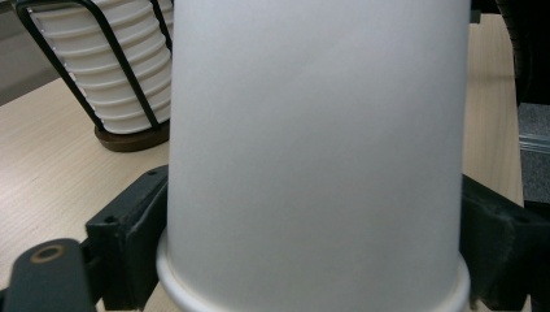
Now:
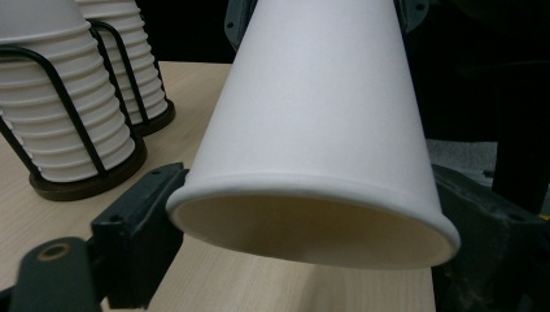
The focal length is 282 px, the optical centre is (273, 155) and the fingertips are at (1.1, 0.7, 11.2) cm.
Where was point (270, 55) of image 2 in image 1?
out of view
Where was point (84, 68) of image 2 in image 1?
[133, 14]
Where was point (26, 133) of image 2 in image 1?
[86, 84]
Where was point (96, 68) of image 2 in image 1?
[145, 15]
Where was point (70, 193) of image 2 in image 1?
[127, 144]
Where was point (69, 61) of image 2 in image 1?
[118, 7]
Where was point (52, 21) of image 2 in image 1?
out of view
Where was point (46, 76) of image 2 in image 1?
[96, 23]
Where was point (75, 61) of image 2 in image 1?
[124, 7]
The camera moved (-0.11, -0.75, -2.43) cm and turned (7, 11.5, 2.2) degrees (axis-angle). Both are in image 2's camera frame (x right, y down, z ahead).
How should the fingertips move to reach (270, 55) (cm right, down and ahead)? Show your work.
In image 1: out of view, so can't triangulate
Estimated depth ~ 7.4 cm
Right of the camera = (x - centre x) * depth / focal length = (270 - 273) * 7.4 / 282 = -0.1 cm
Down from the camera = (y - centre y) * depth / focal length = (55 - 155) * 7.4 / 282 = -2.6 cm
Offset = (right, down, depth) - fingertips = (-0.1, -2.6, 7.4) - (1.1, 0.7, 11.2) = (-1.2, -3.3, -3.8) cm
Would closing now pinch that exact spot? no
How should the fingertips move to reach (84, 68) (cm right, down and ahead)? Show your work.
In image 1: (133, 14)
Lens distortion: small
With the camera's turn undone = (133, 14) rotated by (-7, -11.5, -2.2) degrees = (59, 47)
Shift in x = 59 - 84 = -25 px
Pixels from centre = 59 - 273 = -214 px
Depth = (focal length * move right - pixels from centre * move ahead) / shift = (282 * (-0.11) - (-214) * (-2.43)) / (-25) = (-31.02 - 520.02) / (-25) = -551.04 / (-25) = 22.0 cm
Right of the camera ~ -14.9 cm
Down from the camera ~ -6.9 cm
Offset = (right, down, depth) - fingertips = (-14.9, -6.9, 22.0) - (1.1, 0.7, 11.2) = (-16.0, -7.6, 10.8) cm
Would closing now pinch that exact spot? no
